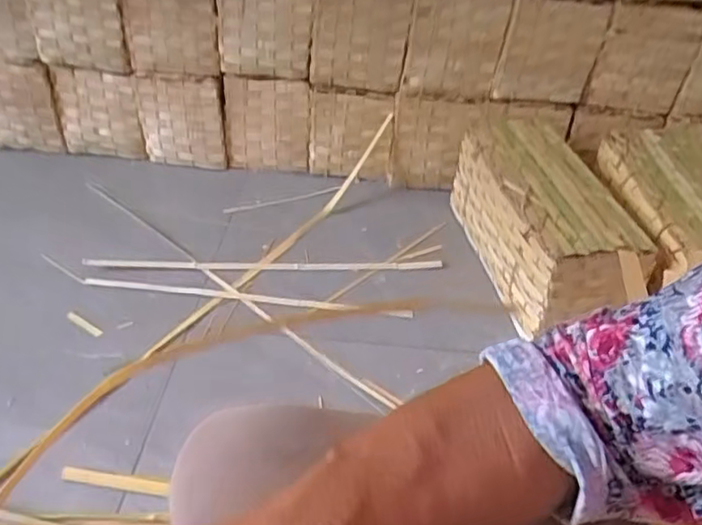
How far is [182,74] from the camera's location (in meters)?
1.45

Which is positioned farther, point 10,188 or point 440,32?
point 10,188

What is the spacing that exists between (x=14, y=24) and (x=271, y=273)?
85.9cm

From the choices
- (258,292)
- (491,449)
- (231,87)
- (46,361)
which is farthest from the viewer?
(231,87)

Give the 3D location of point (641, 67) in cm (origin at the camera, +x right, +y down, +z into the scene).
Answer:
(54.8, -36.8, 119.7)

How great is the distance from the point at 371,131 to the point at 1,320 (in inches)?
31.76

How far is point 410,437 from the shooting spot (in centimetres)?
28.6

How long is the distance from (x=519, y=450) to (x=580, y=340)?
62 millimetres

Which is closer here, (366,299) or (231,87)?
(366,299)

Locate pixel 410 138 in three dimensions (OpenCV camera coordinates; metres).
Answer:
(0.125, -0.257, 1.327)

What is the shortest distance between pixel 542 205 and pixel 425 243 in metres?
0.29

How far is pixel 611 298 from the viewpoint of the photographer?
1020 mm

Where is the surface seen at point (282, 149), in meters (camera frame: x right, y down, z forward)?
(-0.154, -0.254, 1.434)

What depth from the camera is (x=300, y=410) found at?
0.35 m

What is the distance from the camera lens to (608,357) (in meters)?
0.29

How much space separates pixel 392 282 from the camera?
47.10 inches

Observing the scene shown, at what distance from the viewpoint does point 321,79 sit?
51.23 inches

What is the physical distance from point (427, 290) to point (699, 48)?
2.214 ft

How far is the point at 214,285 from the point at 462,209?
19.94 inches

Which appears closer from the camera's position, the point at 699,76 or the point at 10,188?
the point at 699,76

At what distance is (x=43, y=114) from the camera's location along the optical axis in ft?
5.00

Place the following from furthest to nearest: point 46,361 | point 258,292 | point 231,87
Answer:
point 231,87 → point 258,292 → point 46,361

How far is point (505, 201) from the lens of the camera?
105.6 centimetres
